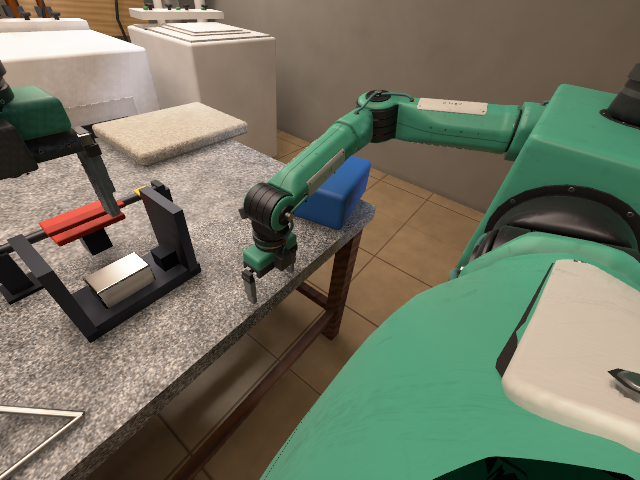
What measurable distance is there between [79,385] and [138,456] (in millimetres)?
781

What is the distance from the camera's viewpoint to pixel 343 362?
1350 mm

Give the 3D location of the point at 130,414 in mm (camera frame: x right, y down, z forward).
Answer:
(-299, 276, 466)

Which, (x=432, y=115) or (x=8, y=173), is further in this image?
(x=432, y=115)

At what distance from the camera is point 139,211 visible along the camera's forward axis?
84.3cm

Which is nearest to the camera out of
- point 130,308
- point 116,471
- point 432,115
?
point 130,308

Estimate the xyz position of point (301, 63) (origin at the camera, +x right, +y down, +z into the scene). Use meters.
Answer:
(-0.171, -1.633, 2.730)

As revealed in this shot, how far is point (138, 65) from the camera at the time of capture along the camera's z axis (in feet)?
5.194

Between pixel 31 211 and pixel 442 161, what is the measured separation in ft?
8.022

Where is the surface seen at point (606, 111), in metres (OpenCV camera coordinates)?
(0.345, -0.155, 0.355)

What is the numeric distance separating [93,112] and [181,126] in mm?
713

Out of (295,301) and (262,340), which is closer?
(262,340)

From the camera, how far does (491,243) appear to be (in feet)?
0.858

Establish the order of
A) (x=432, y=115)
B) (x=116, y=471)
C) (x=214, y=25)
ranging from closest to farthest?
(x=432, y=115), (x=116, y=471), (x=214, y=25)

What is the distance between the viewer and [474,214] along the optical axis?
236.7 cm

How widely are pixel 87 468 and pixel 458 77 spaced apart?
253.2cm

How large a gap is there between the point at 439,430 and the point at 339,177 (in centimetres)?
85.2

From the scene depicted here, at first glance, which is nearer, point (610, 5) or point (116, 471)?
point (116, 471)

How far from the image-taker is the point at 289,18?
2.585 meters

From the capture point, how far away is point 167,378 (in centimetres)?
51.1

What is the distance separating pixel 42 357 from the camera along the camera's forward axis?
0.520 metres

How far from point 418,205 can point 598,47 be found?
4.295ft

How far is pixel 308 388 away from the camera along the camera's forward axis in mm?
1251
